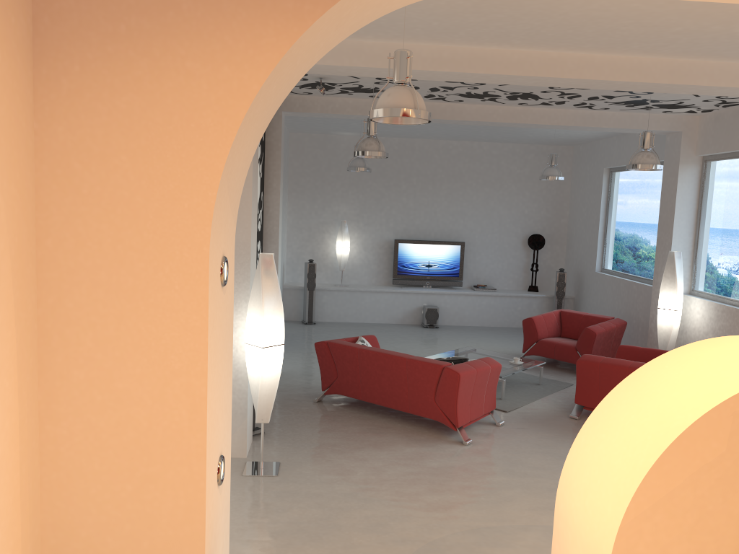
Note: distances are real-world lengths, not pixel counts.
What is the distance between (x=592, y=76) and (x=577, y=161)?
729 cm

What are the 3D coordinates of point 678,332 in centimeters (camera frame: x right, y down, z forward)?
(410, 74, 849)

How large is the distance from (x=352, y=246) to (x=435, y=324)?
2.24 meters

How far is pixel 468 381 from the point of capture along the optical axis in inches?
238

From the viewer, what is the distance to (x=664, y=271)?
8.05 metres

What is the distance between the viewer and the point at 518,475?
5.36 m

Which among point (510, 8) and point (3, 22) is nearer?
point (3, 22)

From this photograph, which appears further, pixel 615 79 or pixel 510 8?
pixel 615 79

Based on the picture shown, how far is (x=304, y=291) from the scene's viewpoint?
11.6 meters

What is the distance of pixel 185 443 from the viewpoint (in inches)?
77.3

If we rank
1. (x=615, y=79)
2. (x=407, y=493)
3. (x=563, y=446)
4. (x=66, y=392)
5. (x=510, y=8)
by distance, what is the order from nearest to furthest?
1. (x=66, y=392)
2. (x=510, y=8)
3. (x=407, y=493)
4. (x=615, y=79)
5. (x=563, y=446)

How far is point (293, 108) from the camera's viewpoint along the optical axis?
7.90 metres

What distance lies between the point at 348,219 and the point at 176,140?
10541 millimetres

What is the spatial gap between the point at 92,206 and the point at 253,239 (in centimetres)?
359

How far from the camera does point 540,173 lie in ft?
41.0

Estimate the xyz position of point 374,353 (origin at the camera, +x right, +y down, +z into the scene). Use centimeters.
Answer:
(5, 77, 643)

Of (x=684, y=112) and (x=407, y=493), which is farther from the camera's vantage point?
(x=684, y=112)

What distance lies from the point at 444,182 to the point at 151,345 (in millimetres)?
10879

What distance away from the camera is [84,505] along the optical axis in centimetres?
197

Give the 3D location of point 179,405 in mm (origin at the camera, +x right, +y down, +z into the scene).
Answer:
(-578, 390, 1947)

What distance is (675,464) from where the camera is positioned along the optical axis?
6.76 feet

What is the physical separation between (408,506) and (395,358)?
1.79 metres

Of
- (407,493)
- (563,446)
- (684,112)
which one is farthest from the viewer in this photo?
(684,112)
